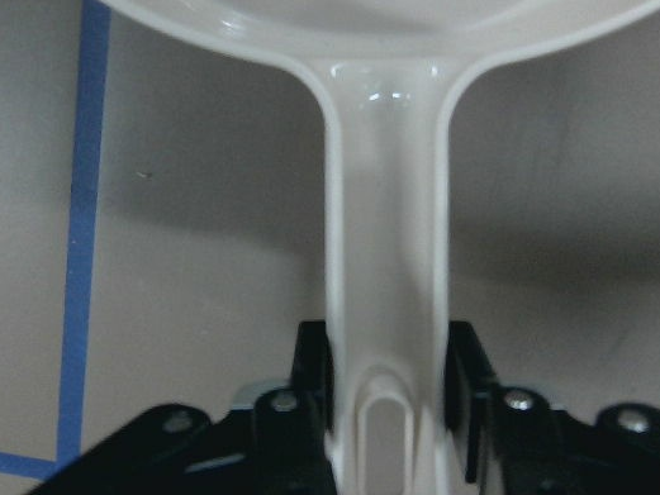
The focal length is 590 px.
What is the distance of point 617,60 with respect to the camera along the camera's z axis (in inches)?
7.69

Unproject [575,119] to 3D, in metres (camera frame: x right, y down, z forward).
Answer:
(0.085, -0.044, 0.199)

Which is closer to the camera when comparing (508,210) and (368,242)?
(368,242)

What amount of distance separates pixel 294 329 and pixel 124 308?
0.203ft

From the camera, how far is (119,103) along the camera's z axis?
20.2 centimetres

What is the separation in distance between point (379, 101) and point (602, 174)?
9.9 cm

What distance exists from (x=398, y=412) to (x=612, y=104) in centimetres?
13.0

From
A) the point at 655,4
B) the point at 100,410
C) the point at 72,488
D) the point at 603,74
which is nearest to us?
the point at 72,488

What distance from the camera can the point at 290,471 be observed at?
9.0 centimetres

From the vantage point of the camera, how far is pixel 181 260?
210 millimetres

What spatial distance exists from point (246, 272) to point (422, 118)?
92 mm

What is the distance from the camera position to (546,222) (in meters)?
0.205

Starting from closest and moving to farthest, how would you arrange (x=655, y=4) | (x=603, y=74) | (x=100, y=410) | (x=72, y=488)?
(x=72, y=488), (x=655, y=4), (x=603, y=74), (x=100, y=410)

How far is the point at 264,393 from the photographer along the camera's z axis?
0.376ft

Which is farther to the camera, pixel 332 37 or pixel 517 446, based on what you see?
pixel 332 37

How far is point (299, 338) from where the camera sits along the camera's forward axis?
14.3 centimetres

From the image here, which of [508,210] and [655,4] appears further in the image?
[508,210]

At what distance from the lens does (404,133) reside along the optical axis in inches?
5.86

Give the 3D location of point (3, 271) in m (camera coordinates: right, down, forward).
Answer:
(-0.118, 0.009, 0.213)

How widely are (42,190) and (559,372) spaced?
0.197 m

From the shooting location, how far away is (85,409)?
0.221m

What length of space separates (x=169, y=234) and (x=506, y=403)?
13.9 centimetres

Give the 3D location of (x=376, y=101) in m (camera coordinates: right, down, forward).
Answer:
(0.012, -0.037, 0.149)
